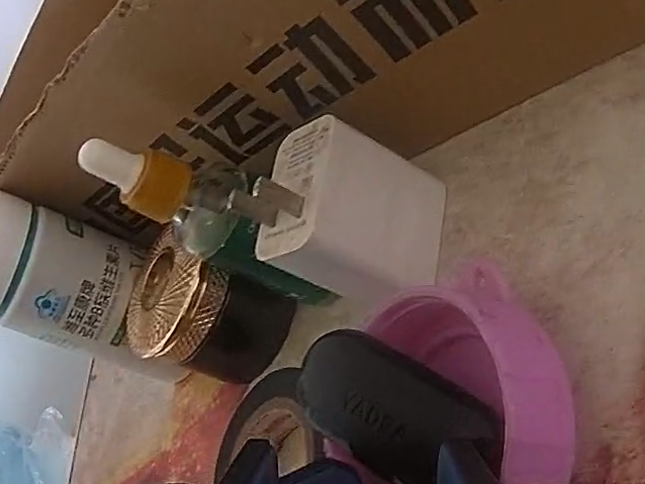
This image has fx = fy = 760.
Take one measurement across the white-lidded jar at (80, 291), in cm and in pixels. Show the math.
True size: about 4.8 cm
Opposite edges: (60, 345), (103, 232)
Size in the image = sqrt((103 - 60)^2 + (345 - 232)^2) = 121 px
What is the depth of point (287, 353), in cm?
26.9
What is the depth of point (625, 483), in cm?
15.2
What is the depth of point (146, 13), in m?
0.190
